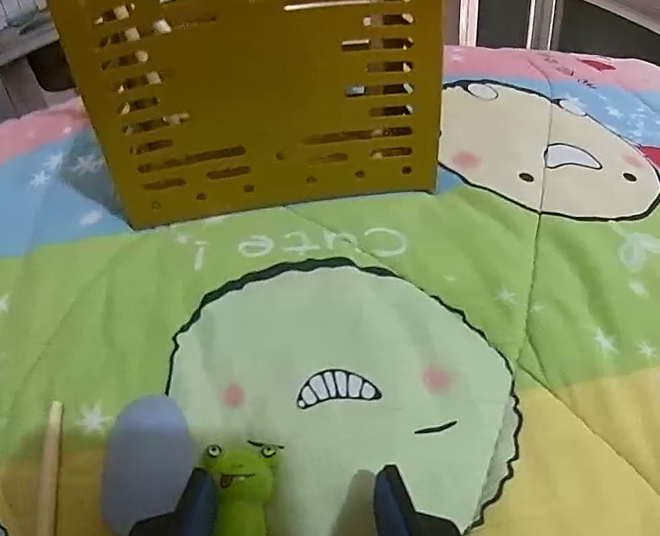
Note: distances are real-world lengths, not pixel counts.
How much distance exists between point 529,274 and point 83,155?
26.0cm

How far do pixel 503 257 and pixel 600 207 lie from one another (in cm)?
6.8

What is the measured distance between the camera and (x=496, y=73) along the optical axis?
0.312 metres

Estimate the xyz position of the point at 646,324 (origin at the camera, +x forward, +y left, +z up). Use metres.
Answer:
(0.156, -0.123, -0.016)

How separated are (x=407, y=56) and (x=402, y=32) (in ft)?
0.036

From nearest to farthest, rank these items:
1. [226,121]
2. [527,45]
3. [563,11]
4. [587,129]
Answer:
[226,121] → [587,129] → [563,11] → [527,45]

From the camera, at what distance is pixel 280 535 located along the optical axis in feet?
0.376

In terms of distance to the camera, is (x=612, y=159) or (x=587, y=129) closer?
(x=612, y=159)

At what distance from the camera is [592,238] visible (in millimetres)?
191

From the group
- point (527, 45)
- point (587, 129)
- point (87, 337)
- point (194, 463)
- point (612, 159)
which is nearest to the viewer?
point (194, 463)

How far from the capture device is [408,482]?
12.4 centimetres

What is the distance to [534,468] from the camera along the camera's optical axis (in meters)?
0.124

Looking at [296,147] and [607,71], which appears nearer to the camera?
[296,147]

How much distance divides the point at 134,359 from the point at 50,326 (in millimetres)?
50

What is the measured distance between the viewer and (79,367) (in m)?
0.156

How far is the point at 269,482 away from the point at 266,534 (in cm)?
1.5

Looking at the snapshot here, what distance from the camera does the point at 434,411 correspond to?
0.139 m

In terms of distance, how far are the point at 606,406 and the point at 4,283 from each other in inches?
10.27

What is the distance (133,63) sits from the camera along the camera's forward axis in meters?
0.167

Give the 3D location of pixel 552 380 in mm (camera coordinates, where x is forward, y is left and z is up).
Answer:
(145, -75, -35)

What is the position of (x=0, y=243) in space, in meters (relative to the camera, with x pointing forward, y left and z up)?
(0.217, 0.178, 0.021)

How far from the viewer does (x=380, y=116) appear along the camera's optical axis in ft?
0.660

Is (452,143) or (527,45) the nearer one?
(452,143)
